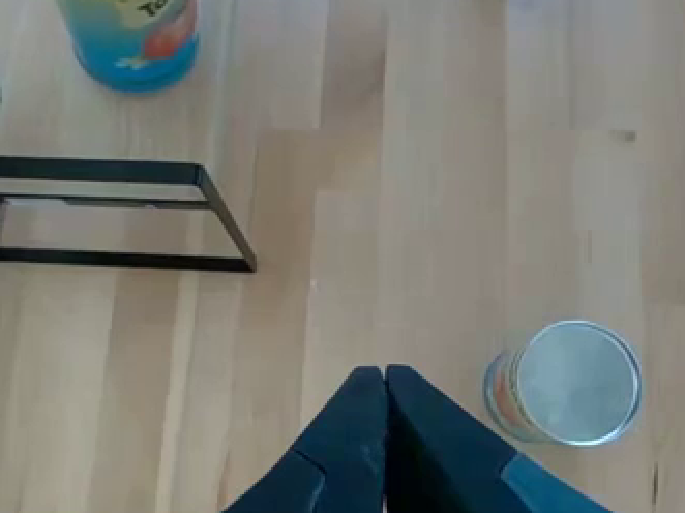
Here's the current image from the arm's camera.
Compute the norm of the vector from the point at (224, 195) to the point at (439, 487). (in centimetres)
44.8 centimetres
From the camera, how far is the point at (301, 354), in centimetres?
47.1 centimetres
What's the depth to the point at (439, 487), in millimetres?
71 millimetres
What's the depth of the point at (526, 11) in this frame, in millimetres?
537 millimetres
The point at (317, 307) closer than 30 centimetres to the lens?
nope
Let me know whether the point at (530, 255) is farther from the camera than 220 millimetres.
yep
